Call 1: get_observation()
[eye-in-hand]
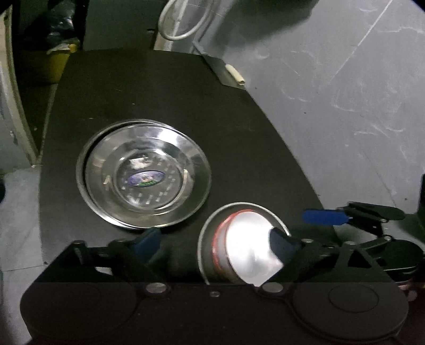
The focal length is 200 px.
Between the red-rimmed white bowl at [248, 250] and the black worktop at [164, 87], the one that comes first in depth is the red-rimmed white bowl.
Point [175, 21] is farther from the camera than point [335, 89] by 278 millimetres.
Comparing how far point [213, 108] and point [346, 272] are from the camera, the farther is point [213, 108].
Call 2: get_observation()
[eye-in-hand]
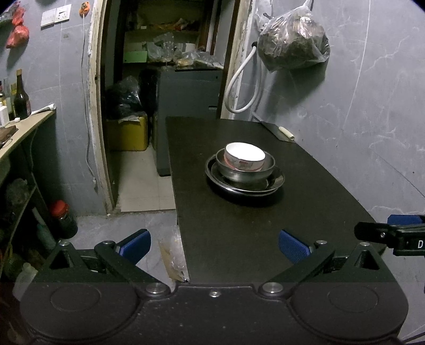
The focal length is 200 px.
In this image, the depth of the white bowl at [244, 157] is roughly 384 millimetres.
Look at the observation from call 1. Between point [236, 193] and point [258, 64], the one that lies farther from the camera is point [258, 64].
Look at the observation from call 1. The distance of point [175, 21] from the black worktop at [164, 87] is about 489 millimetres.
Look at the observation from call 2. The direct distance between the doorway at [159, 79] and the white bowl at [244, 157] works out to 1092 millimetres.
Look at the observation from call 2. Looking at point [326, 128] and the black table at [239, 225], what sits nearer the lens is the black table at [239, 225].
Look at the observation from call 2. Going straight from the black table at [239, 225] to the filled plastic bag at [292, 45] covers 571 millimetres.
